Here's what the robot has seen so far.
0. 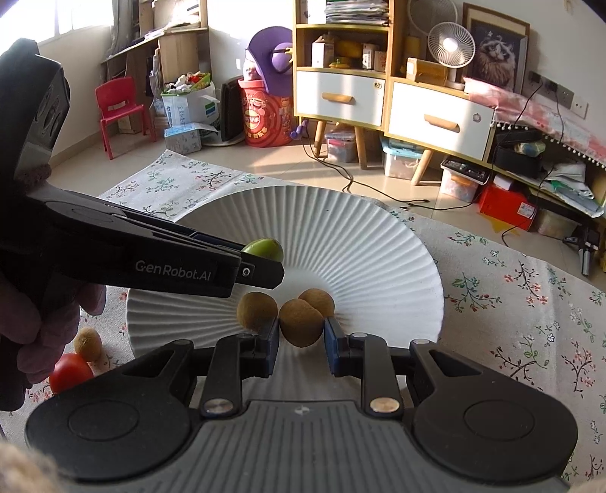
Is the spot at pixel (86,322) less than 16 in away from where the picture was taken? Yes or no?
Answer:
Yes.
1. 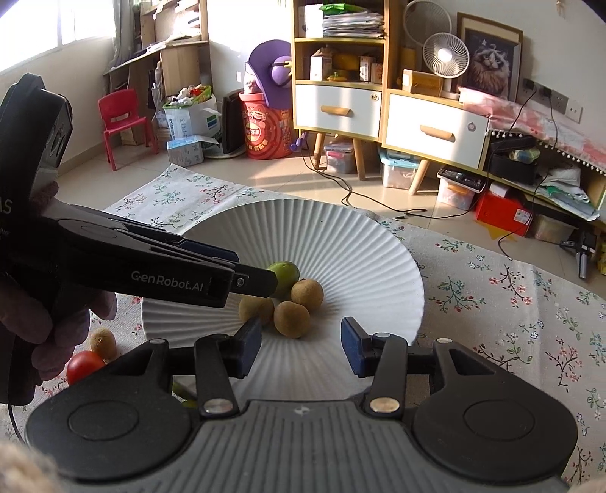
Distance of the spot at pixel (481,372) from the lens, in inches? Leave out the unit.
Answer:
2.5
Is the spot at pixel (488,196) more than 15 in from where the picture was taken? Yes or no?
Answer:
Yes.
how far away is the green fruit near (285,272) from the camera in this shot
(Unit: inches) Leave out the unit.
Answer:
8.5
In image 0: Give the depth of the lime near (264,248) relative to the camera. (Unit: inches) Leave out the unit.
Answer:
7.1
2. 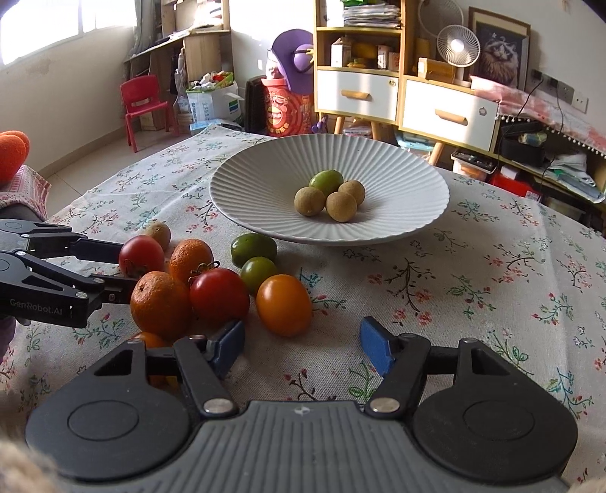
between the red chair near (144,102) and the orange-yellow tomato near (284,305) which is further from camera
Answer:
red chair
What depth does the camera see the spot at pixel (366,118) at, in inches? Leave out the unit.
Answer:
40.5
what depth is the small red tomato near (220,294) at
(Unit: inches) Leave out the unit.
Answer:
6.0
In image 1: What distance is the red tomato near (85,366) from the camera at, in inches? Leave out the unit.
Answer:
5.8
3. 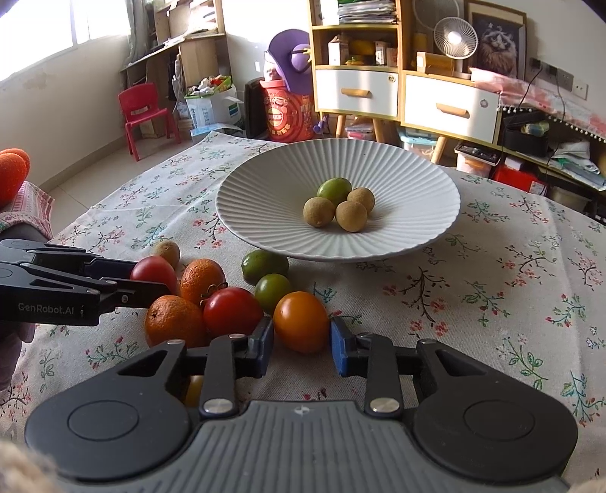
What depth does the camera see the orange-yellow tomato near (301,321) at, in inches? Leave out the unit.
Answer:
5.2
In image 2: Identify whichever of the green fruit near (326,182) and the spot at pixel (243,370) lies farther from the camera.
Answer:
green fruit near (326,182)
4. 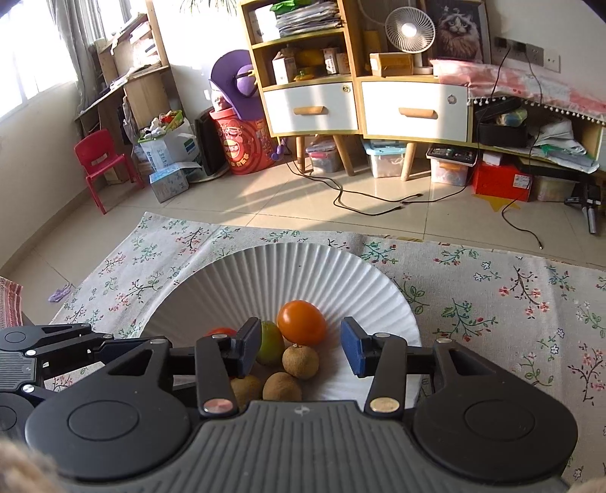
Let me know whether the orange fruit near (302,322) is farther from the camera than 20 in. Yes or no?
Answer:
No.
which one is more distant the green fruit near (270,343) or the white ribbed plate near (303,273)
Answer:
white ribbed plate
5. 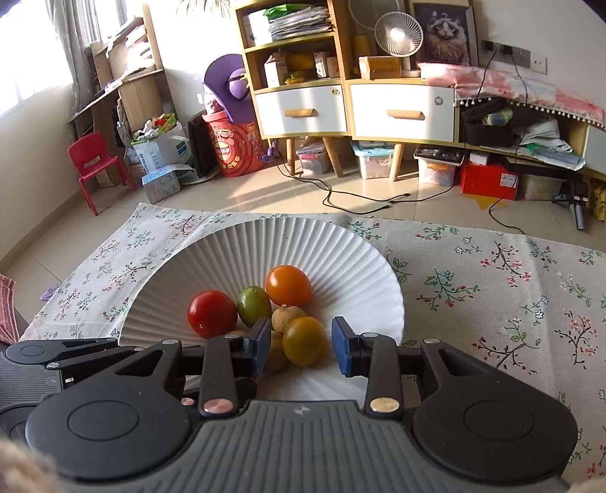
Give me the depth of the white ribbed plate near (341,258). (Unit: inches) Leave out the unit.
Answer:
8.6
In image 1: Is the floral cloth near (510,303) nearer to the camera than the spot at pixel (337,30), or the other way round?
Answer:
floral cloth near (510,303)
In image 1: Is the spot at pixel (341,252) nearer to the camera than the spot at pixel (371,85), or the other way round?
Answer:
spot at pixel (341,252)
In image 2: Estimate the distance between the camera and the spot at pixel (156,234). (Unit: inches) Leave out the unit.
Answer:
8.5
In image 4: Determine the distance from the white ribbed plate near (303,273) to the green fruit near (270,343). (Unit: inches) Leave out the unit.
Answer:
2.6
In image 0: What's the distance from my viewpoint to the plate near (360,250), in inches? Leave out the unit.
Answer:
8.4
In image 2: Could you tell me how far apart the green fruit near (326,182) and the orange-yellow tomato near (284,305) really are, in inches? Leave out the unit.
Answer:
5.5
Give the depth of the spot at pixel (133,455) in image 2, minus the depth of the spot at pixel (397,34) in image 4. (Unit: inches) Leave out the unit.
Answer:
-26.2
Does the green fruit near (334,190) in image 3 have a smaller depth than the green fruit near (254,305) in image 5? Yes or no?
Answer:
No.
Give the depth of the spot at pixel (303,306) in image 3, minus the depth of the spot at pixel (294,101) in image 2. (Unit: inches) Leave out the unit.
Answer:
-42.1
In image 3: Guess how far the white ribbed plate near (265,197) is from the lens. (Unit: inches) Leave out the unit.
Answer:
9.9
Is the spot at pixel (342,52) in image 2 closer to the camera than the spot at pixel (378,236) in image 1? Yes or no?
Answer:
No.
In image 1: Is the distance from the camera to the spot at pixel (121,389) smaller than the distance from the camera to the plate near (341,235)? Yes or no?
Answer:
Yes.
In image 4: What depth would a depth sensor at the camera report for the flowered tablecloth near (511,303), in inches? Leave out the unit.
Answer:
7.4
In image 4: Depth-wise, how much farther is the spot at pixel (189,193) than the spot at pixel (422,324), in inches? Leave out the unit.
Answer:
42.7
